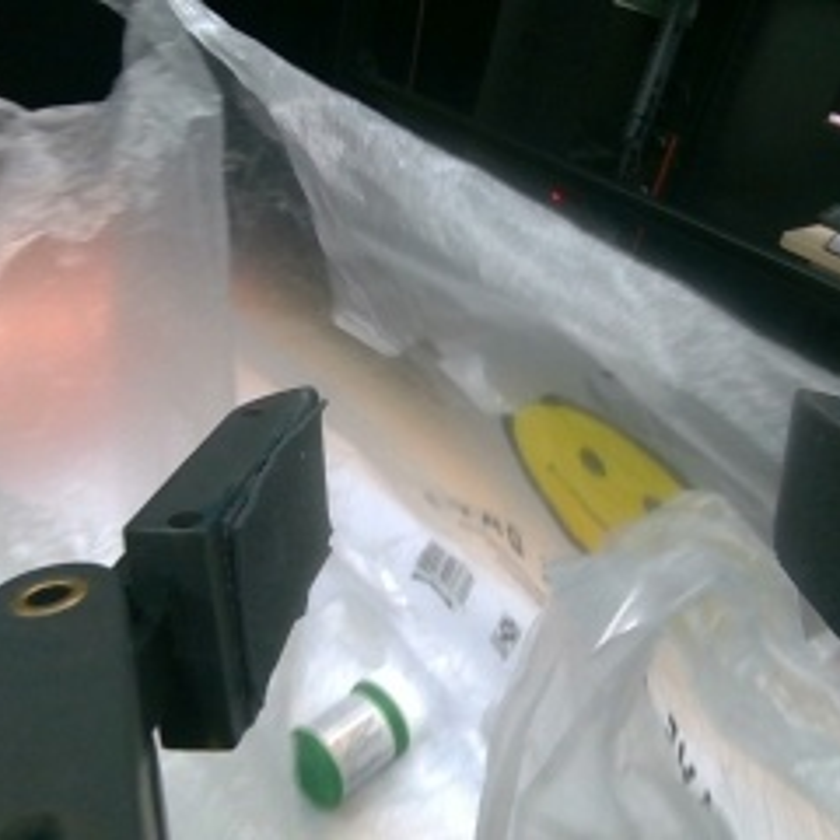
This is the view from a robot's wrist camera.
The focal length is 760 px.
In reality, the small green-ended spool is 37 millimeters wide.
The estimated depth of the small green-ended spool from the camera is 334 millimeters.
